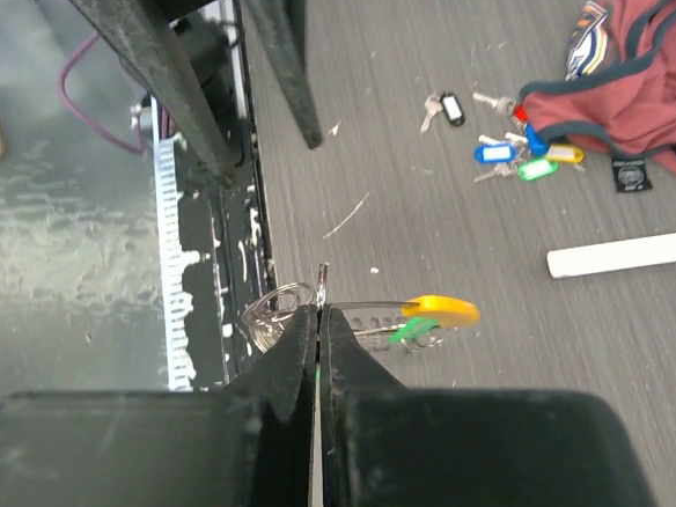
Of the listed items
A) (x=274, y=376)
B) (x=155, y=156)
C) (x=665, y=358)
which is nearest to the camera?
(x=274, y=376)

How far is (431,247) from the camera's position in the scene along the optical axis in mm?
529

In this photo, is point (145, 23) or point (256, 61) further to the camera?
point (256, 61)

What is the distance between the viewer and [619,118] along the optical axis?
1.697 feet

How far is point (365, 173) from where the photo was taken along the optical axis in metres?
0.559

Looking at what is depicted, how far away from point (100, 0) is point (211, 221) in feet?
1.470

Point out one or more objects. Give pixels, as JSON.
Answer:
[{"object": "green-tagged key", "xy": [406, 327]}]

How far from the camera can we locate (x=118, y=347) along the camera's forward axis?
1.709 ft

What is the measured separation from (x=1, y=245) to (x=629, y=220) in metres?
0.764

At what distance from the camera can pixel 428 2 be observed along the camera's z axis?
619 millimetres

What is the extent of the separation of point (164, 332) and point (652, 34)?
65.3cm

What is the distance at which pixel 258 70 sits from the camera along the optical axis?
61.0 cm

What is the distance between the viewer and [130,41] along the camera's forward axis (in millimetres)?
123

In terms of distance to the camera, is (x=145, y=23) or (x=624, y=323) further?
(x=624, y=323)

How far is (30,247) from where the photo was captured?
0.563m

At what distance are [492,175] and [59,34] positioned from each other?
0.643 metres

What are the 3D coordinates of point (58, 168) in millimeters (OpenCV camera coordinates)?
(-371, -113, 591)

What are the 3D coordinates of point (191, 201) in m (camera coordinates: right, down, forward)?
(-0.183, -0.064, 0.564)
